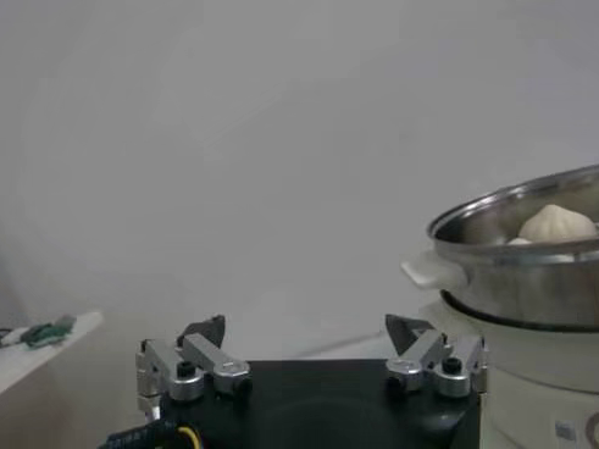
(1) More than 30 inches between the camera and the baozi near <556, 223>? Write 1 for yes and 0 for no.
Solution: 0
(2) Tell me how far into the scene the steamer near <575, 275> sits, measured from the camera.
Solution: 12.0 inches
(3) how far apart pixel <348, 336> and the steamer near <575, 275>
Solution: 19.6 inches
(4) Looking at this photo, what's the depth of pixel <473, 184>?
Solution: 27.5 inches
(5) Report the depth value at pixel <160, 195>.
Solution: 28.7 inches
